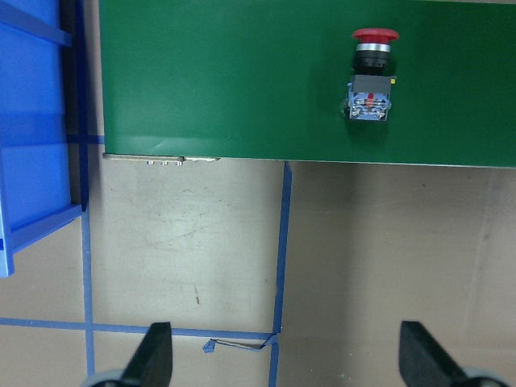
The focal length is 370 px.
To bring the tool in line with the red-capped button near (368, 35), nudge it right.
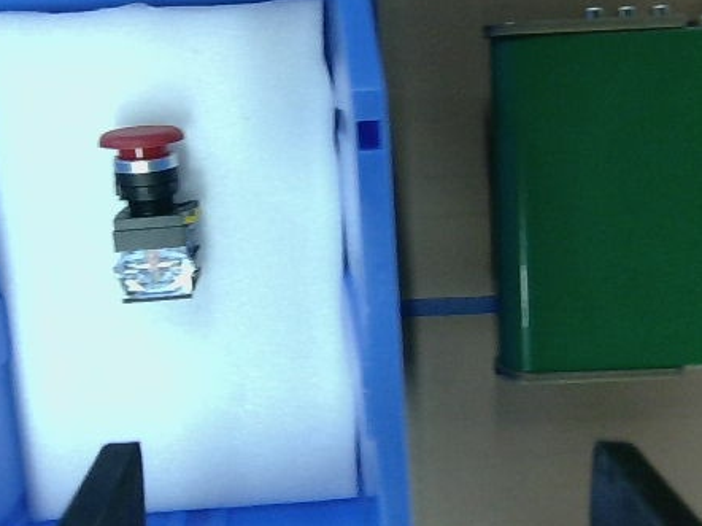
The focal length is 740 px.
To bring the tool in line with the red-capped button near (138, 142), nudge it left.
